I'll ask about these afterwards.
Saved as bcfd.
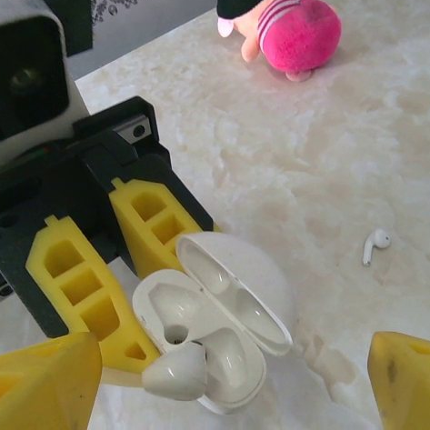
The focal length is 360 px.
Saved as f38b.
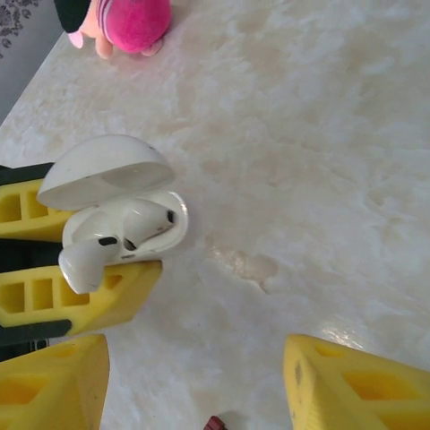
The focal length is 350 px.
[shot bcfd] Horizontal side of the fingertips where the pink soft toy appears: right
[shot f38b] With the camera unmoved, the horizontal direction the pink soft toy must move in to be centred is right.
